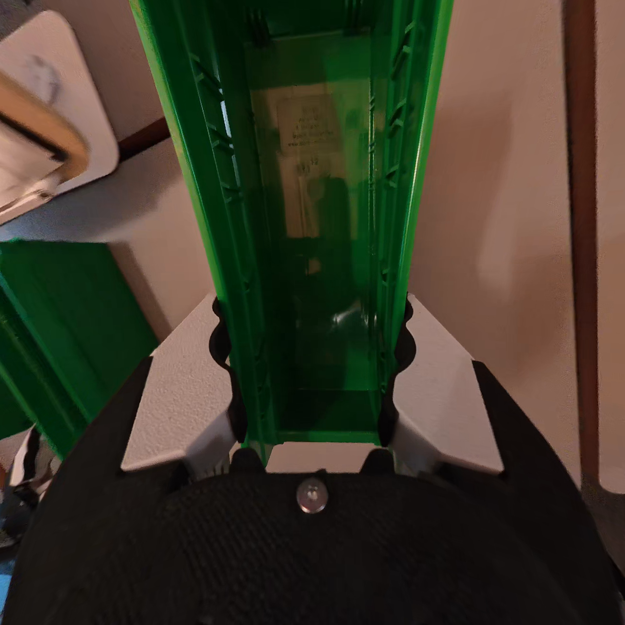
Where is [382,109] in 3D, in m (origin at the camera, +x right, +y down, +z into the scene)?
(0.038, -0.110, 0.142)

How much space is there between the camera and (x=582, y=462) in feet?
1.094

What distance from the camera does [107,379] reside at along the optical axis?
33.3 centimetres

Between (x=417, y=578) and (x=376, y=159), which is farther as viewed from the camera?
(x=376, y=159)

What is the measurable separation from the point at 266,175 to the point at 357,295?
0.352 ft

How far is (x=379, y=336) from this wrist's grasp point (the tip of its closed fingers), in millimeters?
51

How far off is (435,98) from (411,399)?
4.00 inches

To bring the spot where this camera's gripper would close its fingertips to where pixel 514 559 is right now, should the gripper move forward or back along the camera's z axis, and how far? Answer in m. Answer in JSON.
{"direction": "back", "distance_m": 0.110}

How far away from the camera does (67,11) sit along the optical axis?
294mm

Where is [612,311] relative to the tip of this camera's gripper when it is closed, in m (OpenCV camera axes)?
(0.311, 0.013, 0.119)

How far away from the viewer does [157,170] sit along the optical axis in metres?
0.331

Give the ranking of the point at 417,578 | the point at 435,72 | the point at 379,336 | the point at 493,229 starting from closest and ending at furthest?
the point at 417,578 < the point at 435,72 < the point at 379,336 < the point at 493,229

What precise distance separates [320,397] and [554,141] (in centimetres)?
31.2

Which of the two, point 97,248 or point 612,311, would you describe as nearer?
point 612,311

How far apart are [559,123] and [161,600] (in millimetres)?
374

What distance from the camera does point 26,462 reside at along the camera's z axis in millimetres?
419

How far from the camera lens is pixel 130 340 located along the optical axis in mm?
377

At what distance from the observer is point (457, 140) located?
0.254 metres

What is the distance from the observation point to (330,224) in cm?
18.8

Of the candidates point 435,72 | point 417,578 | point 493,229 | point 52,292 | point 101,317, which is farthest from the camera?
point 101,317

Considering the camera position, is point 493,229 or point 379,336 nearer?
point 379,336

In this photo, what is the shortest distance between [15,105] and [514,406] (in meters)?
0.351

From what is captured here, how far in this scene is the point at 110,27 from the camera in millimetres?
289

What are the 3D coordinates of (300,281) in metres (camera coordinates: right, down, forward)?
(-0.009, -0.024, 0.203)

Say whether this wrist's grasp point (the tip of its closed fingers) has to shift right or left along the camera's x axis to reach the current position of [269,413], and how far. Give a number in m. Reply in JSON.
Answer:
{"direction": "left", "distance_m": 0.030}

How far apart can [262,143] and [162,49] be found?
86 mm

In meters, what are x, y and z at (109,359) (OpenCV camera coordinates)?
(-0.264, 0.061, 0.342)
